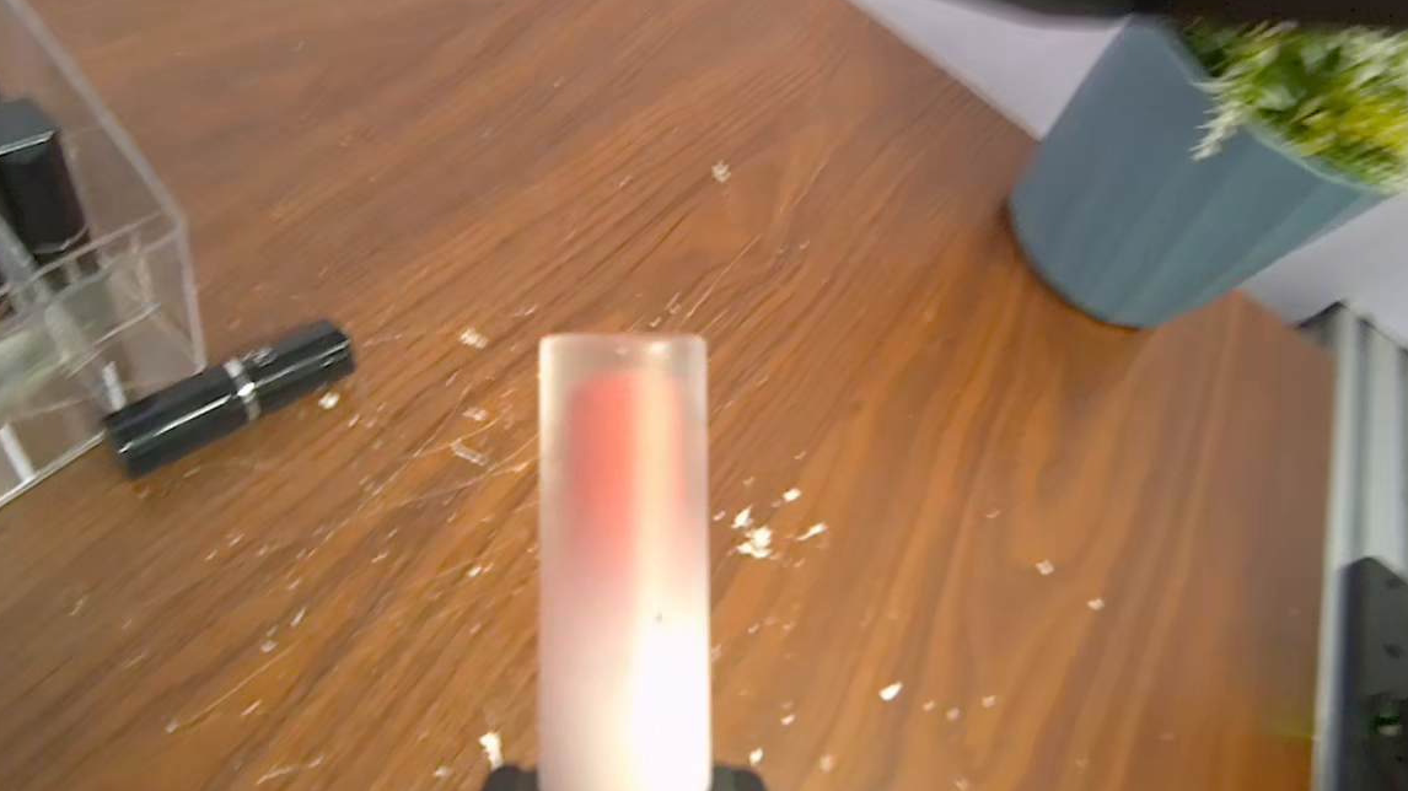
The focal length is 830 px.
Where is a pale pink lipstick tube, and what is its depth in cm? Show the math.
Position in the image: (625, 532)
Edge pixels: (539, 662), (708, 662)
Span in the image = 708 - 539 = 169 px
Physical span ≈ 1.7 cm
Distance from the camera = focal length * physical span / span in the image = 830 * 1.7 / 169 = 8.3 cm
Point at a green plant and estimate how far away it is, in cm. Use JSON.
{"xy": [1338, 91], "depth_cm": 33.0}
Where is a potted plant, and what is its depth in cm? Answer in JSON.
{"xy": [1223, 143], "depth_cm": 34.1}
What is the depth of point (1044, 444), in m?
0.380
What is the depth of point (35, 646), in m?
0.223
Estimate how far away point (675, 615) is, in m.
0.084
